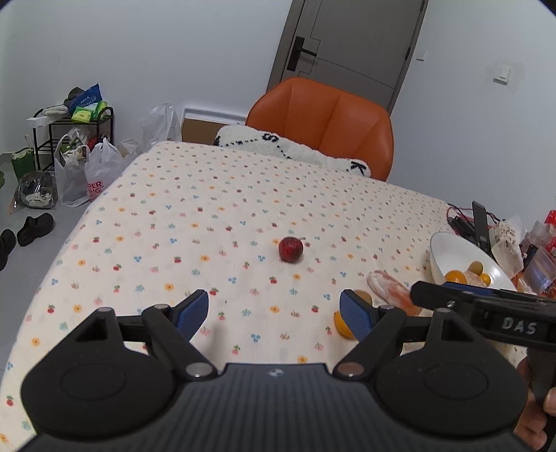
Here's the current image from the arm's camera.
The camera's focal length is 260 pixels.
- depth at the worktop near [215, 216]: 29.0 cm
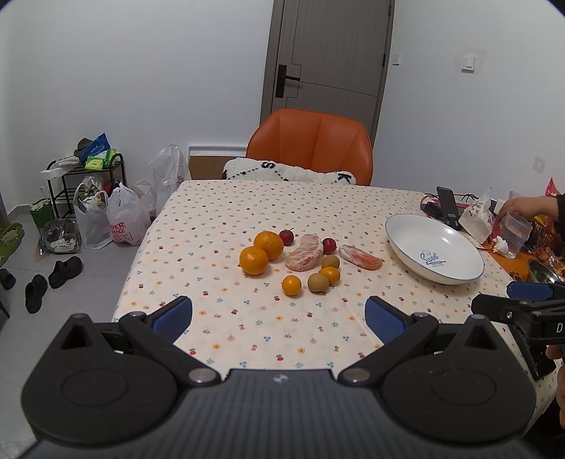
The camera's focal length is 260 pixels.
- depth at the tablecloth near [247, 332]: 27.3 cm
